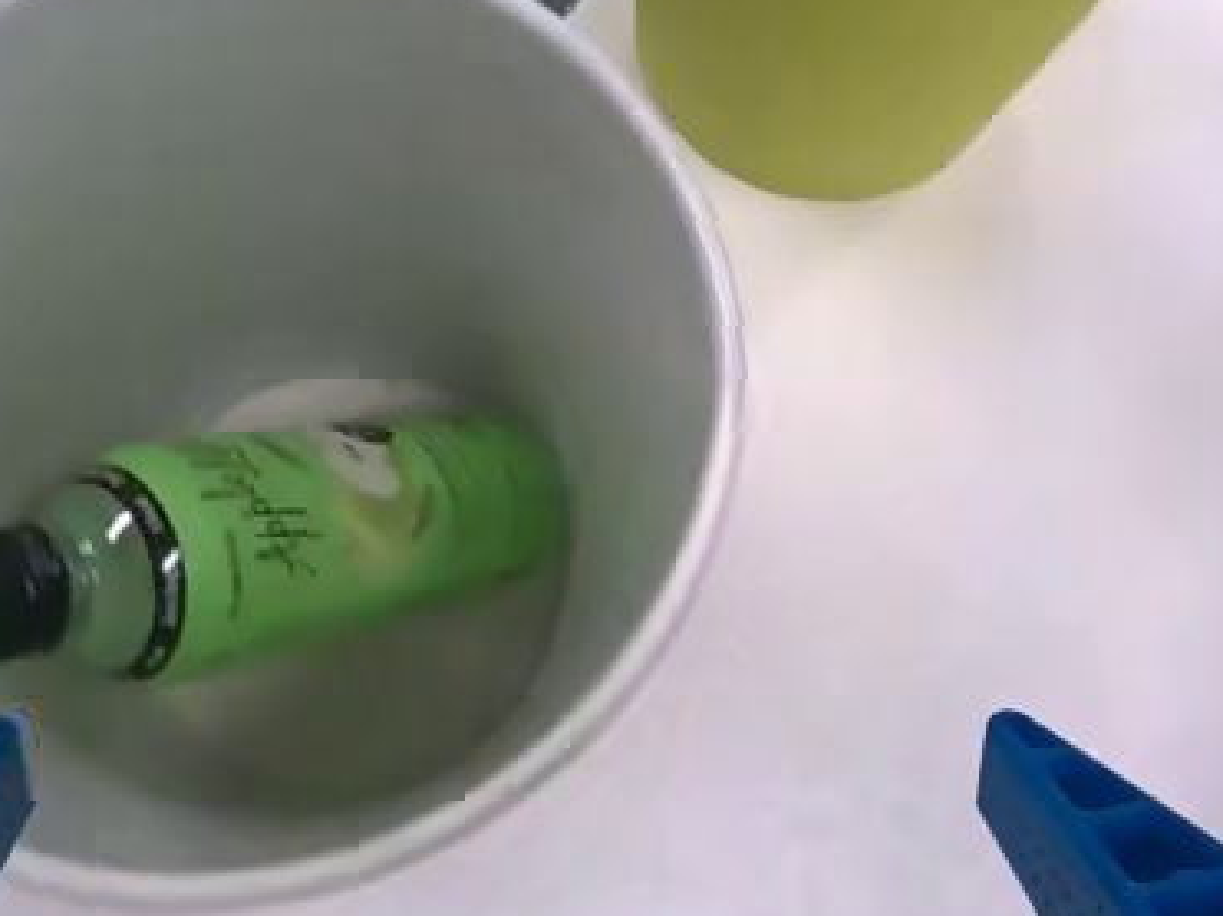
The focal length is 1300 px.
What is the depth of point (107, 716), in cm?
39.2
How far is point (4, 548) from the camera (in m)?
0.325
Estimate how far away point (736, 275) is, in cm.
51.7
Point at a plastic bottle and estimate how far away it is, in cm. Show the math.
Pixel: (275, 548)
Opposite edges: (221, 431), (257, 656)
Span in pixels = √((257 - 221)² + (656 - 431)²) = 228 px
True span ≈ 6.7 cm
Depth = focal length · true span / span in pixels = 1300 · 6.7 / 228 = 38.2 cm
